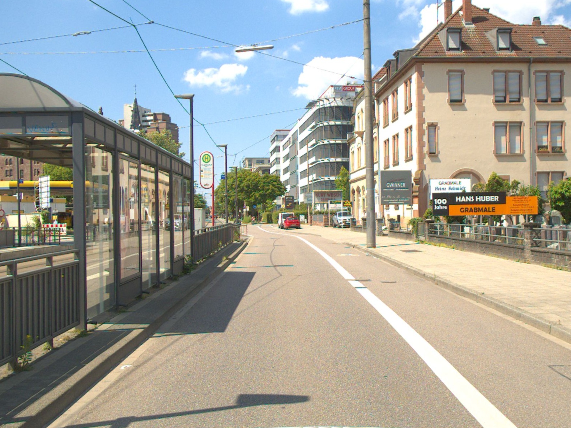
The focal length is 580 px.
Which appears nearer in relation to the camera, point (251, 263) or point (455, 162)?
point (251, 263)

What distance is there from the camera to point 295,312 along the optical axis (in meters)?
9.33

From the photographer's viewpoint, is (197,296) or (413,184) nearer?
(197,296)

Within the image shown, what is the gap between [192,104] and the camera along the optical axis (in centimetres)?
1684

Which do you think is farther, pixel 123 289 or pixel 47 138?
pixel 123 289

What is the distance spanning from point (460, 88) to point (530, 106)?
15.8 feet

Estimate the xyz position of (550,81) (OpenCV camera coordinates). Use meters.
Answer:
(18.36, -8.74, 39.92)

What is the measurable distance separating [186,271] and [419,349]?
8.32m

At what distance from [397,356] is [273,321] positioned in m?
2.48

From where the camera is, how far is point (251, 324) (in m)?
8.34

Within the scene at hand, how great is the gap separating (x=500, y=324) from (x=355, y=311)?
88.9 inches

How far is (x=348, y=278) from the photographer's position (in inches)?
569

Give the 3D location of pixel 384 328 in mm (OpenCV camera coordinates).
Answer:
(1349, 1494, 7950)

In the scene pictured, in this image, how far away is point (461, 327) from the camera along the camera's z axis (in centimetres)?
800

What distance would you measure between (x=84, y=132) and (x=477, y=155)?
118 ft

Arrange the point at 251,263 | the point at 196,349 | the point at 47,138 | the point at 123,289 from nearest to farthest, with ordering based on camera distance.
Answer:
the point at 196,349 < the point at 47,138 < the point at 123,289 < the point at 251,263

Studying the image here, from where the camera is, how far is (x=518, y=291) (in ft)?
35.3

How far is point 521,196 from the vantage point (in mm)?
26225

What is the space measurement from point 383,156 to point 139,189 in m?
41.6

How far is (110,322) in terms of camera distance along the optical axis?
7874 millimetres

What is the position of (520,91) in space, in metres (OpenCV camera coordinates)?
(16.20, -8.01, 39.68)

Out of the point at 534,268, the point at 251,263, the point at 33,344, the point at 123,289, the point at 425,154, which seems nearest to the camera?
the point at 33,344

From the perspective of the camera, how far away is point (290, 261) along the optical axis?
64.2 ft
